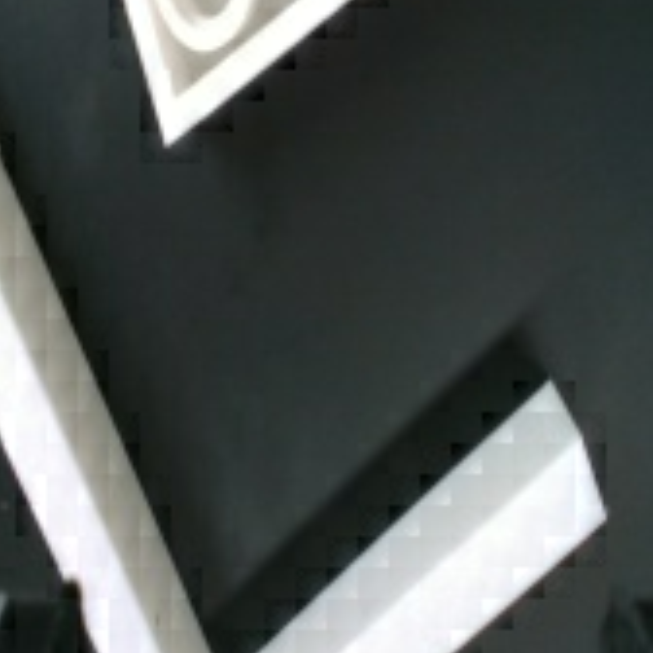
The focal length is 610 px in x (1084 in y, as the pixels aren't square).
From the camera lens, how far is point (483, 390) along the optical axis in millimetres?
238

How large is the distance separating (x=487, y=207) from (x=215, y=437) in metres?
0.115

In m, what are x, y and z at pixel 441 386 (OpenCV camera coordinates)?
(0.044, 0.013, 0.238)

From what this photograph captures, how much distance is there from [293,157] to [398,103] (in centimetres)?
3.9

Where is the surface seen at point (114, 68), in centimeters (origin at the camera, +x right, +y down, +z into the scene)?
(-7.6, -5.2, 21.7)

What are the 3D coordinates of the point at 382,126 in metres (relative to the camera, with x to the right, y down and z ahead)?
(0.020, -0.040, 0.221)

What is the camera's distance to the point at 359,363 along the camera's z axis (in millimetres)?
236

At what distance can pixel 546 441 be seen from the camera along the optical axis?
0.219m

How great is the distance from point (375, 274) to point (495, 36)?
63 millimetres

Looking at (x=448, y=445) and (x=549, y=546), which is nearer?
(x=549, y=546)

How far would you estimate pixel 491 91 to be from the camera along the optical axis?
0.219 m

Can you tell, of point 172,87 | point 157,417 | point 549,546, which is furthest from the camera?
point 157,417

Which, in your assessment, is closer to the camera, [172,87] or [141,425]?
[172,87]

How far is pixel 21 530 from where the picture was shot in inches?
9.85

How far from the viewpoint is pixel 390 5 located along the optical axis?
21.4 cm

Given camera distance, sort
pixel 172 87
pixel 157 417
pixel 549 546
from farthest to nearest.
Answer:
pixel 157 417
pixel 549 546
pixel 172 87

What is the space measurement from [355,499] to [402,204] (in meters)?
0.069

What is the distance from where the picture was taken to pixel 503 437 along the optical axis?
0.234 metres

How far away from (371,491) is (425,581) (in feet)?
0.112

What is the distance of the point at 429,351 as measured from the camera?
0.236m

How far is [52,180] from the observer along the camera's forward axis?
225 millimetres

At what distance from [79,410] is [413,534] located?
0.127 meters

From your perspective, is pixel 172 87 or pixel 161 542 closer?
pixel 172 87
